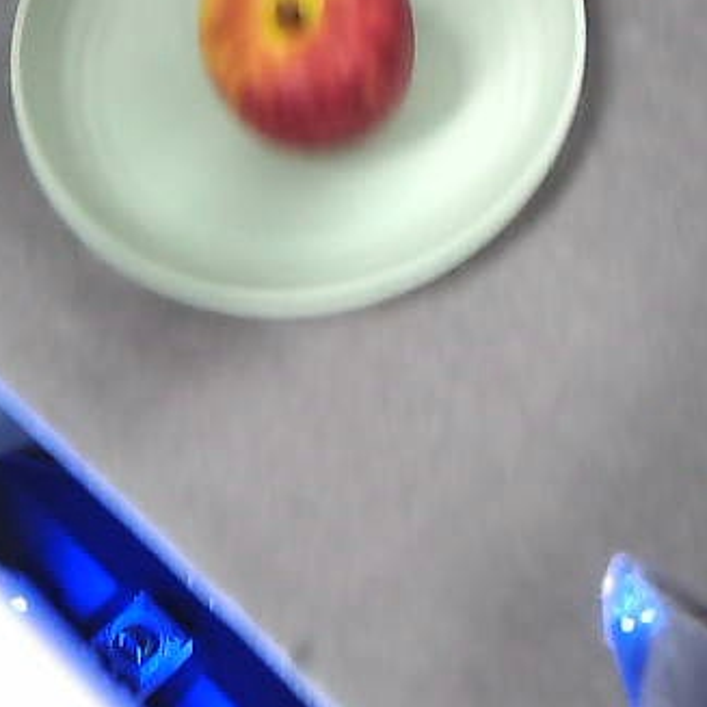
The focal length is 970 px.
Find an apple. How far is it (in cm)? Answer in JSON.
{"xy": [308, 29], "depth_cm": 29.9}
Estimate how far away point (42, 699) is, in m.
0.330
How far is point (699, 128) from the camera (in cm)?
34.3
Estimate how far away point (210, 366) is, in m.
0.347
